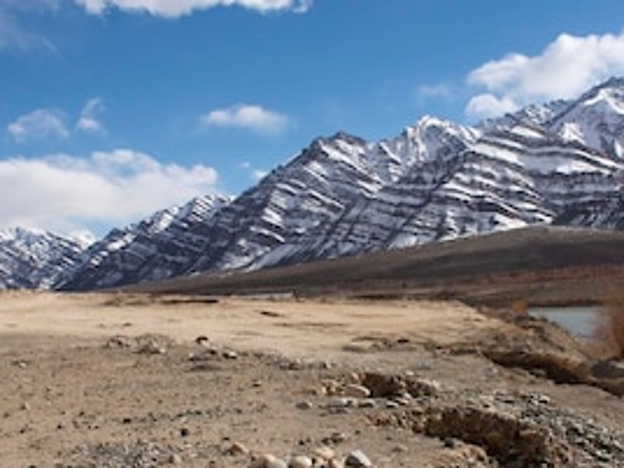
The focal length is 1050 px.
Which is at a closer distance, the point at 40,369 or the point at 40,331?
the point at 40,369

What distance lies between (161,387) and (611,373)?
1426cm

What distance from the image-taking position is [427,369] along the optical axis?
28.3 m

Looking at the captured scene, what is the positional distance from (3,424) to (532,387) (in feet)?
43.5

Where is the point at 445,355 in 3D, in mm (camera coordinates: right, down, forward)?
(4295, 3899, 33547)

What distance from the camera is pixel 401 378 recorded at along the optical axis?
23.1 metres

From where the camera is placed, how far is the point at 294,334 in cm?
4184

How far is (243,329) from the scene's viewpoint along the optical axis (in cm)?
4295

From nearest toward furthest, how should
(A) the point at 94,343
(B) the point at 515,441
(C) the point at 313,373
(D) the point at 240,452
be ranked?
1. (D) the point at 240,452
2. (B) the point at 515,441
3. (C) the point at 313,373
4. (A) the point at 94,343

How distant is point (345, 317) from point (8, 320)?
18.1 m

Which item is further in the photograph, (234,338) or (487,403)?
(234,338)

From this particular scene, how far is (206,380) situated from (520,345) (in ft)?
63.4

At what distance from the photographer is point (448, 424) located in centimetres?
1801

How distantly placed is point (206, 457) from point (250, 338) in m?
24.0

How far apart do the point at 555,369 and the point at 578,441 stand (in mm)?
13427

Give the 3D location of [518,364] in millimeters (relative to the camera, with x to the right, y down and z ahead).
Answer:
(6254, 3971, 31743)

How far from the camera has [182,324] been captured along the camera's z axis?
1778 inches

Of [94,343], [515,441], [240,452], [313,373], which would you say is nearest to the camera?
[240,452]

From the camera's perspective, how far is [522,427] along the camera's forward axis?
689 inches

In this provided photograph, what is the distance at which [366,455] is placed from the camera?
47.2 ft

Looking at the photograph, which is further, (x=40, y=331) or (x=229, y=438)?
(x=40, y=331)

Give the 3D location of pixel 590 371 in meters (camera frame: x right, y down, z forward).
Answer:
(7.94, 3.93, 29.86)

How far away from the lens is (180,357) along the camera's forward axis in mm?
27378
